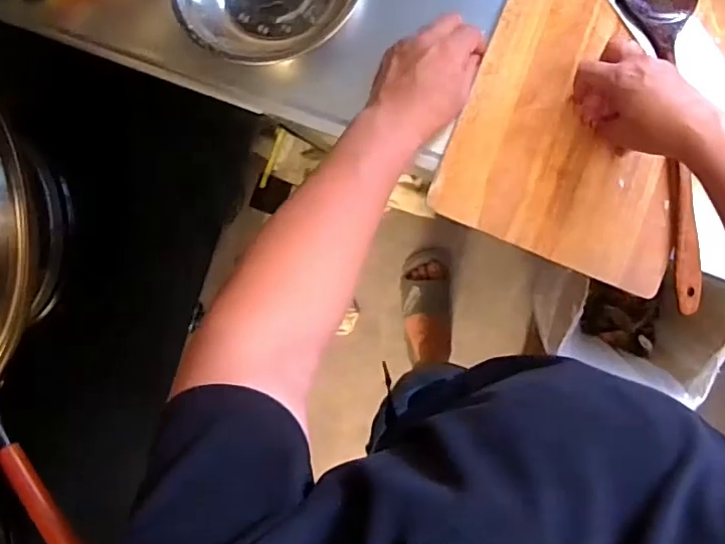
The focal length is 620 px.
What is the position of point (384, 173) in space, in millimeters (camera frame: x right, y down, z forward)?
(17, -78, 491)

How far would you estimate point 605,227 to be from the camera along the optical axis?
0.56m

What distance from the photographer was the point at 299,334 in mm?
405

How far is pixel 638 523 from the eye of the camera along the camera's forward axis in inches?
10.09

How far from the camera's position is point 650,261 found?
563 millimetres

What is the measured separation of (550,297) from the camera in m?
0.72

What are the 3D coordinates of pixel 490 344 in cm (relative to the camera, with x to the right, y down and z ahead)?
(26.9, 15.6, 128.9)

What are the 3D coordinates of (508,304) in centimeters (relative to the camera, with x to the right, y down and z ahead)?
(30.7, 7.2, 129.0)

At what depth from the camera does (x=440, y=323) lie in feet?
4.45

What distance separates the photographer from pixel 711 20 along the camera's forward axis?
0.54 meters

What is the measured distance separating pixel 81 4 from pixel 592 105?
1.958 feet

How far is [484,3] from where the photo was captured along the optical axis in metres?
0.62

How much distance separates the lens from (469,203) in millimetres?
579
